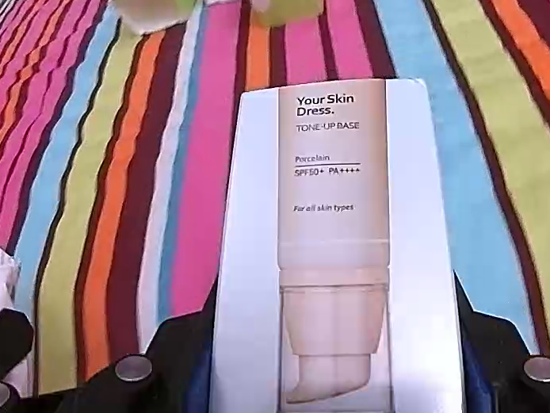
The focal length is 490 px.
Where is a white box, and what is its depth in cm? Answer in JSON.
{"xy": [394, 398], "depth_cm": 7.9}
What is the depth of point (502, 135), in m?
0.236
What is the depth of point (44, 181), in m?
0.308
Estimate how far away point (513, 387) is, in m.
0.073
